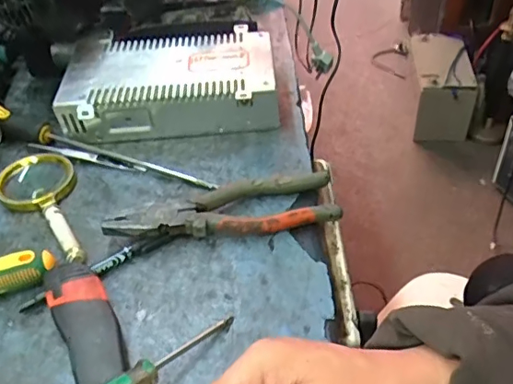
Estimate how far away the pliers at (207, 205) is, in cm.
45.4
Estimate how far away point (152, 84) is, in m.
0.540
